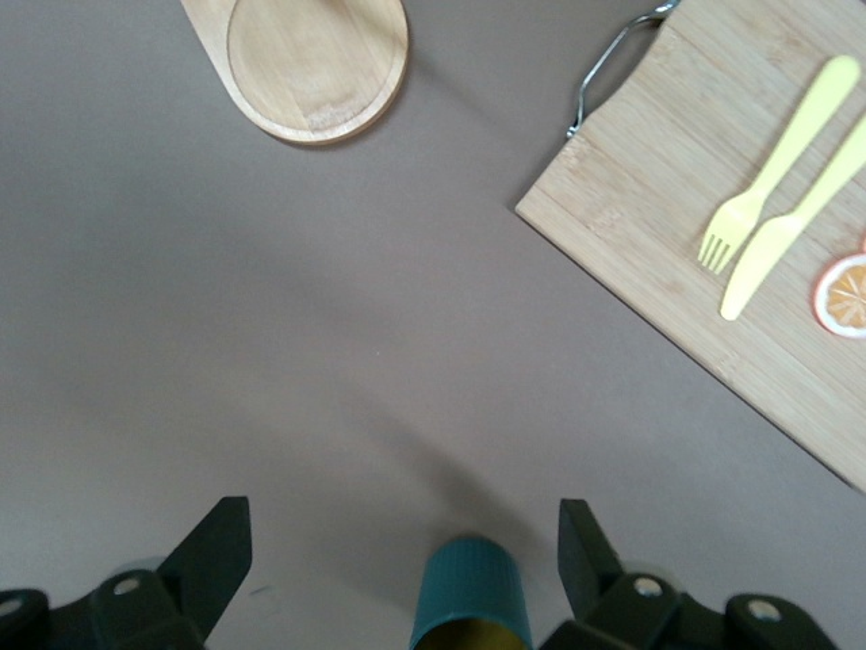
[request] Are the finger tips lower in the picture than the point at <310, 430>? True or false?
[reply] True.
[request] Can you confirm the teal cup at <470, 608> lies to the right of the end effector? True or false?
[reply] True.
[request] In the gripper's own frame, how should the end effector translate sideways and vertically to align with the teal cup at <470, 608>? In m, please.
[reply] Right by 0.030 m, then down by 0.120 m.
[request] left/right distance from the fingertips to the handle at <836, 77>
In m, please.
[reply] Right by 0.268 m.
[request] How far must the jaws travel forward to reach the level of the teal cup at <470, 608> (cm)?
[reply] 14.4 cm.
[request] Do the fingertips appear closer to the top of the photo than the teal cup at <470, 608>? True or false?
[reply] True.
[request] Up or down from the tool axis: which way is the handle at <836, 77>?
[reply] Up.
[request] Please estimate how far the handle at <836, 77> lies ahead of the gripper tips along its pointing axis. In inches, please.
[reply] 7.6 in.
